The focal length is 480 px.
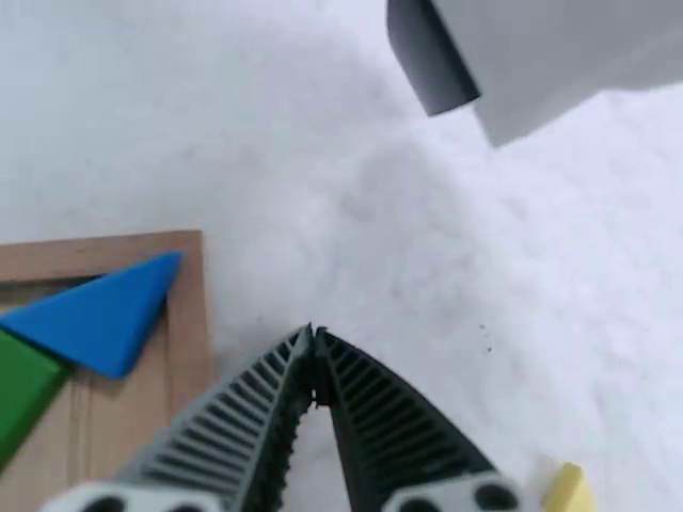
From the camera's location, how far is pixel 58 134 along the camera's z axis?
151mm

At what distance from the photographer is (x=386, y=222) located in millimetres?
155

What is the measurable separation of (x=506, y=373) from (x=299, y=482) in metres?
0.07

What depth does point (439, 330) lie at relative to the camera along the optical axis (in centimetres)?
14.7

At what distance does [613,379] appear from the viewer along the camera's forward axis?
148 mm

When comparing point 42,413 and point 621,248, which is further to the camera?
point 621,248

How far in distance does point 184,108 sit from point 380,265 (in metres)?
0.08

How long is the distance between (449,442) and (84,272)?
111 millimetres

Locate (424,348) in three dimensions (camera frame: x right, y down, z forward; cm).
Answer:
(2.5, 2.8, 14.5)

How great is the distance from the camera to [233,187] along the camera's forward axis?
0.502 feet

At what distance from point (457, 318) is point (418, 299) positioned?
0.043 feet

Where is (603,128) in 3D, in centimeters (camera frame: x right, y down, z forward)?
(9.3, -4.5, 17.1)

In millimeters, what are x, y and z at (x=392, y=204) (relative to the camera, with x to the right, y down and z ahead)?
(17, -17, 157)

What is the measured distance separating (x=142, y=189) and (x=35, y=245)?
0.110 feet

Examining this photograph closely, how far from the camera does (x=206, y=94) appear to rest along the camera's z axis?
0.16 m

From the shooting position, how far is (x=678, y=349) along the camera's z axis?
15.0 cm

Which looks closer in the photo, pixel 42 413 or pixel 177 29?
pixel 42 413

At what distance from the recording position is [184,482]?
79 millimetres

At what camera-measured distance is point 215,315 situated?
142mm

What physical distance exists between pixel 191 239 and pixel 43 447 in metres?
0.07
